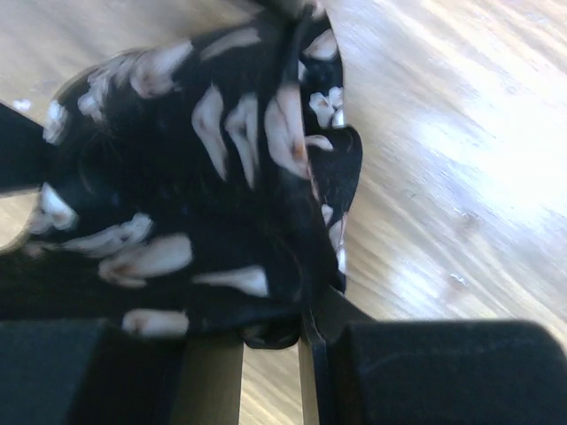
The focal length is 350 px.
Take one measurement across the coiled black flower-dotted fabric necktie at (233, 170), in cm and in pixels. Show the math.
Physical span: about 8.5 cm
Opposite edges: (50, 149), (356, 185)
Span in the image = sqrt((356 - 50)^2 + (185 - 149)^2) = 308 px
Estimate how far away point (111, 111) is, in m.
0.08
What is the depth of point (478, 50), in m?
0.12
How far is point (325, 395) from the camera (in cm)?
5.9
